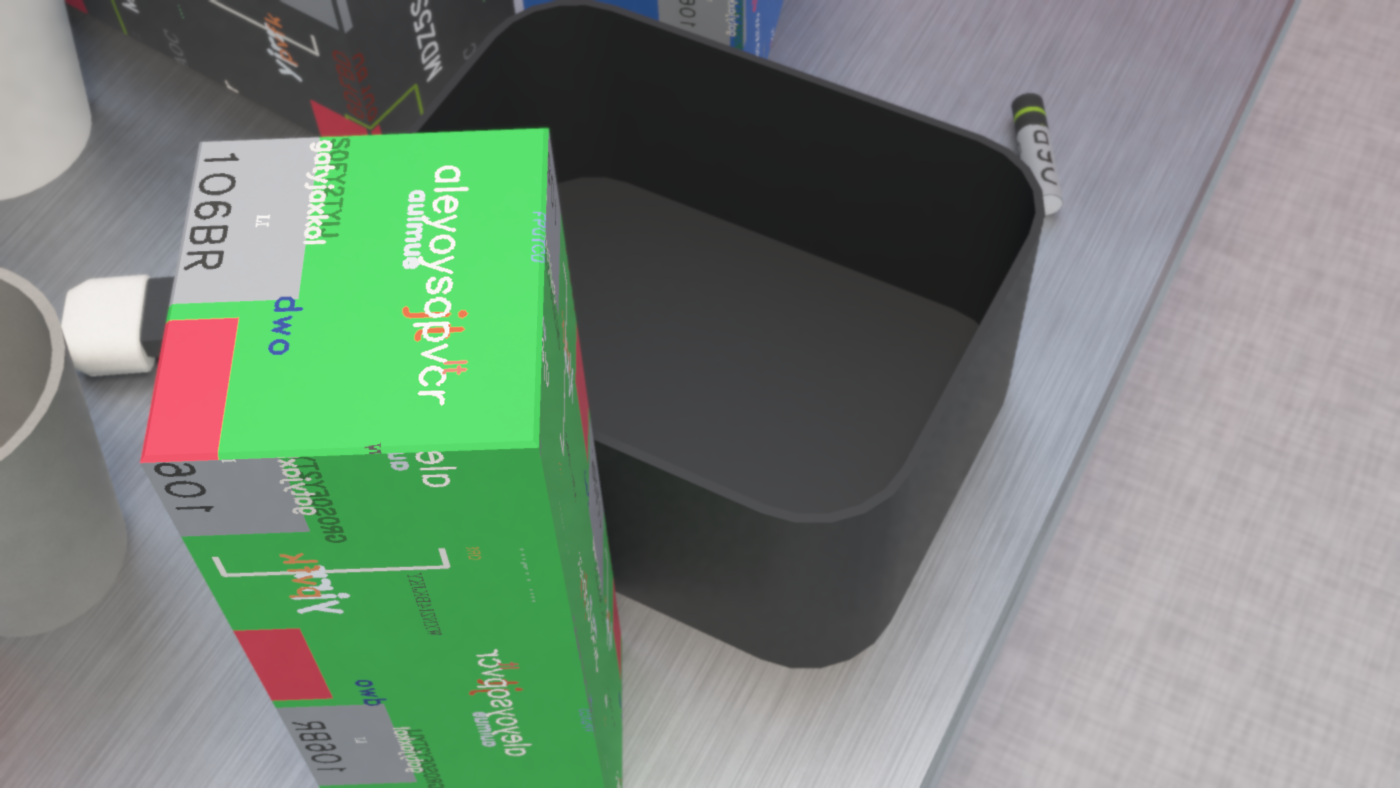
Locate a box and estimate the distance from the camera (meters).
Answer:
(395, 456), 0.262 meters

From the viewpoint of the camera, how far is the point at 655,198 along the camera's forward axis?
0.55 m

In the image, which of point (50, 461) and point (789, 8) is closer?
point (50, 461)

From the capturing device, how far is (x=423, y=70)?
55.6 cm

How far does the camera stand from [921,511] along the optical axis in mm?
438

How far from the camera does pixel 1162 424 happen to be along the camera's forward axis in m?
1.53

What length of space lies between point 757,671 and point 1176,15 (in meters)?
0.29

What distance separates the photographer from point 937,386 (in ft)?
1.65

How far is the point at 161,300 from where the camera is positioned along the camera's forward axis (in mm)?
515

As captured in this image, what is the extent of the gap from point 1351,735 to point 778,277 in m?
1.02

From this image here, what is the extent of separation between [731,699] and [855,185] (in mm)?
153

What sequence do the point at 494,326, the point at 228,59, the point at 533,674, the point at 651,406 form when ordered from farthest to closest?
the point at 228,59 > the point at 651,406 > the point at 533,674 > the point at 494,326

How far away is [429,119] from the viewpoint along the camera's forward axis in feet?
1.54

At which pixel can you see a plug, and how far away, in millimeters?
[117, 323], 508 millimeters

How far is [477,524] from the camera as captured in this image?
280 mm

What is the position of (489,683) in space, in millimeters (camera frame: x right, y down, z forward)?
(-40, 55, 329)

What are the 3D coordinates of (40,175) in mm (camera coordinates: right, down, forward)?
(-214, -71, 558)

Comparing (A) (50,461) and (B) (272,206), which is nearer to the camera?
(B) (272,206)

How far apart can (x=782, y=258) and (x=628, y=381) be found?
6.5cm
